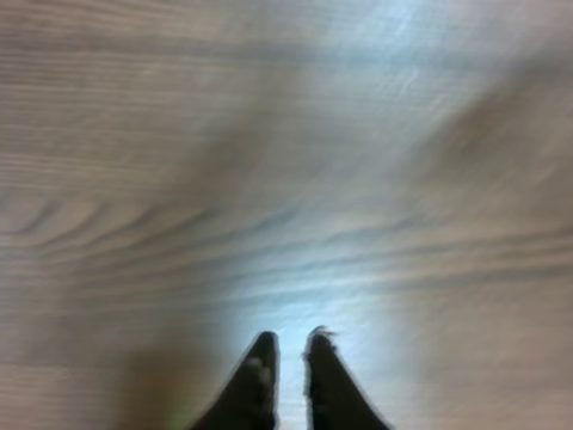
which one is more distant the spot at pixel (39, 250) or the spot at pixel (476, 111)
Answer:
The spot at pixel (39, 250)
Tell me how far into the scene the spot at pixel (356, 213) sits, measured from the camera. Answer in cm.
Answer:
23 centimetres
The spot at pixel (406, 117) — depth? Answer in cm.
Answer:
21 centimetres
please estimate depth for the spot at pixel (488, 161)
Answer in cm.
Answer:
22 centimetres
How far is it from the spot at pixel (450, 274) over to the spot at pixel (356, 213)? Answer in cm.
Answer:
7 centimetres
